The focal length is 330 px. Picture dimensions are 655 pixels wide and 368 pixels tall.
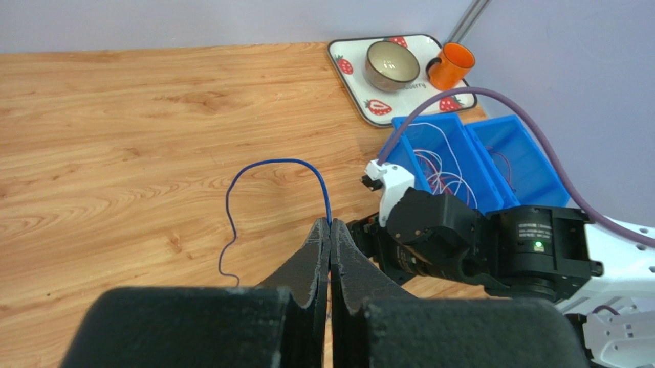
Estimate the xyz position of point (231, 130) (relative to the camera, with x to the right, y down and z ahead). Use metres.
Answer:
(-0.192, -0.109, 0.634)

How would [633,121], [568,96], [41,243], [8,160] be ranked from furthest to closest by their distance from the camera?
[568,96] → [633,121] → [8,160] → [41,243]

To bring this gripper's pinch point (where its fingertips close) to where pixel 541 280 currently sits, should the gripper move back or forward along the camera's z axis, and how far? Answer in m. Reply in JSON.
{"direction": "forward", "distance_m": 0.132}

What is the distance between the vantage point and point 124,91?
0.609m

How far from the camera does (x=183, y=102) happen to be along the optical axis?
0.633 meters

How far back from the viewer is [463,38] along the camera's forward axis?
3.155 feet

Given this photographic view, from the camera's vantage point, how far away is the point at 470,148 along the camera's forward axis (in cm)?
63.4

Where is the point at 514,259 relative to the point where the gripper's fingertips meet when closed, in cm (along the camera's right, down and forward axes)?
(16.1, 4.5, 14.0)

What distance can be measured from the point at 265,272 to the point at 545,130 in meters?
0.740

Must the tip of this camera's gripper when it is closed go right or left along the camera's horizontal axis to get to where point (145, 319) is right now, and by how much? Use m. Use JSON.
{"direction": "left", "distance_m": 0.017}

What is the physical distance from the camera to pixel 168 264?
497 mm

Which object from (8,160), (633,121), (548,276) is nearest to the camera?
(548,276)

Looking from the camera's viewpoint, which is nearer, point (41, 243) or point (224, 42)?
point (41, 243)

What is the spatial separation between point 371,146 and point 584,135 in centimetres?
47.9

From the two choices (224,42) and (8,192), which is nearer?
(8,192)

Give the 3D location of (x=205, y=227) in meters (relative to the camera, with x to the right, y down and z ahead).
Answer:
(-0.205, 0.065, 0.539)

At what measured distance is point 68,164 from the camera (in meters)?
0.523

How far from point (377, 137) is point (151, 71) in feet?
1.562

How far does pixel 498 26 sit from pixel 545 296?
0.812m

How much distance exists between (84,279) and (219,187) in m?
0.231

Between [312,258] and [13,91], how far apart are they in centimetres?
71.9

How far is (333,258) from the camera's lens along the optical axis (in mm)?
99

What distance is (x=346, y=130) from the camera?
713 millimetres

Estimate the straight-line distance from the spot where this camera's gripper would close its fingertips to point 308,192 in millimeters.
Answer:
473

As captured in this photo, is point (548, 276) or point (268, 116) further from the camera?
point (268, 116)

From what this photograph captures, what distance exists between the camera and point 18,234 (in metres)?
0.461

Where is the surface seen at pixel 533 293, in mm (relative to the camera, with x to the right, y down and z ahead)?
(172, 91, 281)
